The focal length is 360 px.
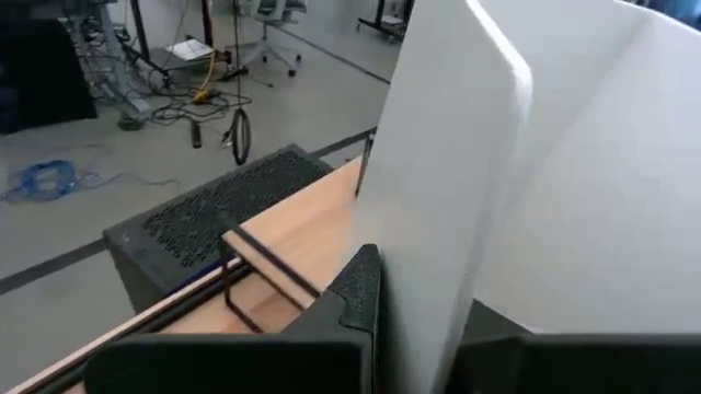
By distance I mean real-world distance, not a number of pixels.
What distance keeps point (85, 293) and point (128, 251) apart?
0.756m

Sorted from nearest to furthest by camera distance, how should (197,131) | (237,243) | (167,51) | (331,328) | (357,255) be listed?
(331,328)
(357,255)
(237,243)
(197,131)
(167,51)

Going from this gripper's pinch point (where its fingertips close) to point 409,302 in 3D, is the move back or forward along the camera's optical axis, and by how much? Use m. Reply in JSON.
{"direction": "back", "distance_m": 0.033}

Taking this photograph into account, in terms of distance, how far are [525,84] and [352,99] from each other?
9.446 feet

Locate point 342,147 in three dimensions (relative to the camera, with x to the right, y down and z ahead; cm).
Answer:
(-7.1, -34.0, 227.0)

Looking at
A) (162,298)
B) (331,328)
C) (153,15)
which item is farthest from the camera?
(153,15)

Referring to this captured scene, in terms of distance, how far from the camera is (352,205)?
51.7cm

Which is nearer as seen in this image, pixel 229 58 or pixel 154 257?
pixel 154 257

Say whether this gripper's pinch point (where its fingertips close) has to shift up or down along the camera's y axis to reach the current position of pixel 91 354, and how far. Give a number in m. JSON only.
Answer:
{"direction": "down", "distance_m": 0.170}

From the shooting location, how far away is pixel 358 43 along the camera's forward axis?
3.858 m

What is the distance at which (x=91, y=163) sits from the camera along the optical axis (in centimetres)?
179.3

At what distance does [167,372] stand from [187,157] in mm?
2128

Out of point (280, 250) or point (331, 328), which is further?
point (280, 250)

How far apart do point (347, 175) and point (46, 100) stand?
2204 mm

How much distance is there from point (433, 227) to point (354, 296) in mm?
21

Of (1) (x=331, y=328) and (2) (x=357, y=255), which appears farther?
(2) (x=357, y=255)

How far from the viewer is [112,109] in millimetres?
2184

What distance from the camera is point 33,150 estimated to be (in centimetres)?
179.8

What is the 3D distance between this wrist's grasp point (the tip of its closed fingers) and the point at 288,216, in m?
0.384

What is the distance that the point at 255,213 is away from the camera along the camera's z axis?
89.0 cm

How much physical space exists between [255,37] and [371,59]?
112.3 cm

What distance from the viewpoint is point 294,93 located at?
275.1 cm

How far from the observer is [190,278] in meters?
0.716

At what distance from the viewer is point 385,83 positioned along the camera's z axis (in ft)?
10.351

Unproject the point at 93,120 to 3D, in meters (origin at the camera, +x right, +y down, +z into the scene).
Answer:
(-1.535, -0.470, 2.074)

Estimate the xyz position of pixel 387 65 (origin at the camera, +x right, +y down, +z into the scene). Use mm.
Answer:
(333, -1333, 3488)

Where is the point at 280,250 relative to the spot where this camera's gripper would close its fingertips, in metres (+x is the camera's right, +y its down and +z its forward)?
(-0.098, 0.042, 0.323)
